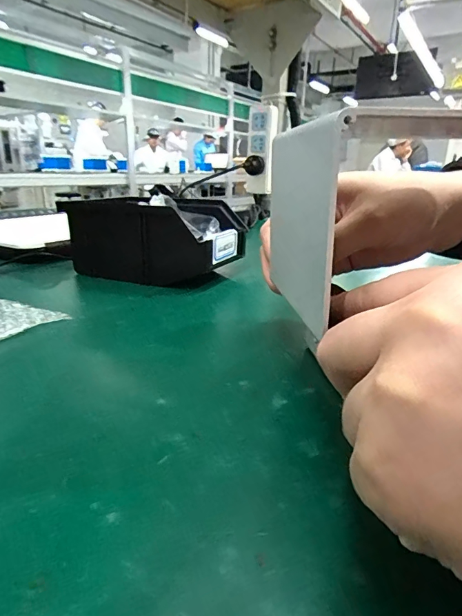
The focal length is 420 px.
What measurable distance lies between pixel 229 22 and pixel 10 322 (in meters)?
0.825

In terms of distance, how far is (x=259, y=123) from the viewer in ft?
2.751

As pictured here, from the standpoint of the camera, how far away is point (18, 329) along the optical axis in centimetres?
28.2

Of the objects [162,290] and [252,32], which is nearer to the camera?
[162,290]

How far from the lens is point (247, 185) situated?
869mm

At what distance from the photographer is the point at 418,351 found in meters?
0.098

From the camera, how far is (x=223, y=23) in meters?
0.840

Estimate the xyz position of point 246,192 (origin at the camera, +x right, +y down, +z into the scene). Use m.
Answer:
(0.033, -0.246, 0.890)

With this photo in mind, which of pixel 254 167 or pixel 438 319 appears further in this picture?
pixel 254 167

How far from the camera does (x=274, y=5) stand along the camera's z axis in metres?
0.794

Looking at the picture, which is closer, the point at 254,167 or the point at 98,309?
the point at 98,309

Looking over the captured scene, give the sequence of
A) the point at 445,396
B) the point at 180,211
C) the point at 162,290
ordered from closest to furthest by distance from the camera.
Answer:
1. the point at 445,396
2. the point at 162,290
3. the point at 180,211

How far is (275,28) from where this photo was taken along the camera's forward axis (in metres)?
0.808

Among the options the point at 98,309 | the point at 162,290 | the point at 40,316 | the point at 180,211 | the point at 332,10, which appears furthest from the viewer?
the point at 332,10

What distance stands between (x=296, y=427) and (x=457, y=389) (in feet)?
0.346

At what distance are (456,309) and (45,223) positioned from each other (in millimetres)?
756

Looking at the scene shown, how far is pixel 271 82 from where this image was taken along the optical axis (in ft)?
2.706

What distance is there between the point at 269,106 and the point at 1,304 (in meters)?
0.685

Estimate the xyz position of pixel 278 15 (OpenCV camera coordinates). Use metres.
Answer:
(0.091, -0.557, 0.795)

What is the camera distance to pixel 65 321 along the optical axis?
1.027 ft

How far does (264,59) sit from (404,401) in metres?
0.915

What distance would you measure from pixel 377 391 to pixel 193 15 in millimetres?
867

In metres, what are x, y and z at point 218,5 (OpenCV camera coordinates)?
(-0.024, -0.575, 0.793)
